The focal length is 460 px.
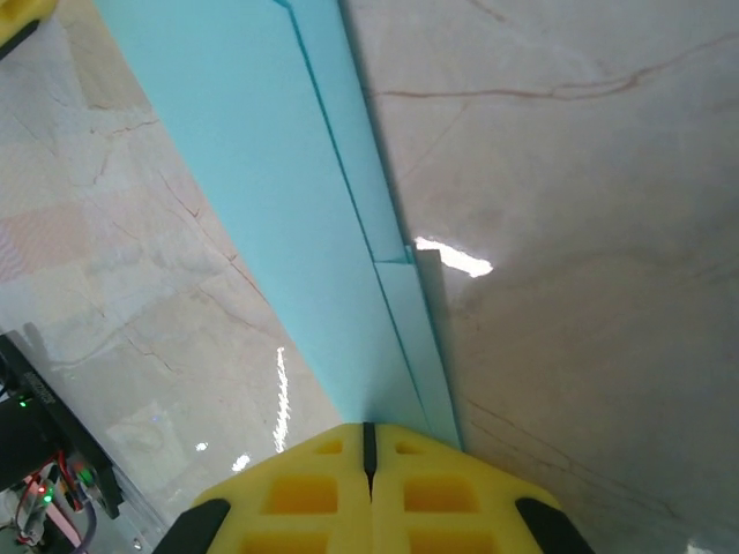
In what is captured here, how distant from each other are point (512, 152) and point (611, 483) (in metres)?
0.049

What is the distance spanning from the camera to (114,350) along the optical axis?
19.9cm

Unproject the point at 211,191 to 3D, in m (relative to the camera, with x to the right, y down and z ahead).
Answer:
(-0.033, -0.019, 0.100)

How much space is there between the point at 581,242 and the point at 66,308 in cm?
24.7

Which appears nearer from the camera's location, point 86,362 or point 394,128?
point 394,128

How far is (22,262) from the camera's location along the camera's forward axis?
24.9 centimetres

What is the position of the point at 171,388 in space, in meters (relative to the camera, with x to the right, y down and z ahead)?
(-0.072, 0.041, 0.170)

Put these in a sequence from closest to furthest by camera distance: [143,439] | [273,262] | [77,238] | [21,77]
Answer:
[273,262], [21,77], [77,238], [143,439]

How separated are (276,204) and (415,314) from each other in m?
0.034

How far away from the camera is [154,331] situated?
15.9 centimetres

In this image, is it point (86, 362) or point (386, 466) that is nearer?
point (386, 466)

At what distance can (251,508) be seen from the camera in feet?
0.199

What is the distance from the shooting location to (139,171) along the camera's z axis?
0.120 metres

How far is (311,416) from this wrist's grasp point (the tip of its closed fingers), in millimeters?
24

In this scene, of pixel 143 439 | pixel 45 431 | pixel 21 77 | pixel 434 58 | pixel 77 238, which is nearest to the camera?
pixel 434 58

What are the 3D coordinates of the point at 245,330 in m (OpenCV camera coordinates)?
(-0.030, 0.013, 0.116)

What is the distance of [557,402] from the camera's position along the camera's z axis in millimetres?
65

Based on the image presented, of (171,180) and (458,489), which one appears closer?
(458,489)

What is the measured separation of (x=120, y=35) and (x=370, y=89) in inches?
2.79

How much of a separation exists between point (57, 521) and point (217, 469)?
377 millimetres

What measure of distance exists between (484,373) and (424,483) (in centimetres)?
1.9

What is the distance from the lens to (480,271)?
65 mm

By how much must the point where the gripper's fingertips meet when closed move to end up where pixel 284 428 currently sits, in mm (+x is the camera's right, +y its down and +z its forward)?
(-23, 6, 30)

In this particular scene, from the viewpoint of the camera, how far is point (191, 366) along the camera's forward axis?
5.87 inches

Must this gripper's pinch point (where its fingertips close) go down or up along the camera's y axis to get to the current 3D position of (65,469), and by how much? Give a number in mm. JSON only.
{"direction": "down", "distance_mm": 114}

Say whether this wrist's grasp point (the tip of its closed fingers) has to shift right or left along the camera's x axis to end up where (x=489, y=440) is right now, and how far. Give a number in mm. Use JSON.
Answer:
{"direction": "right", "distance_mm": 20}

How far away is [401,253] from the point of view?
7.1cm
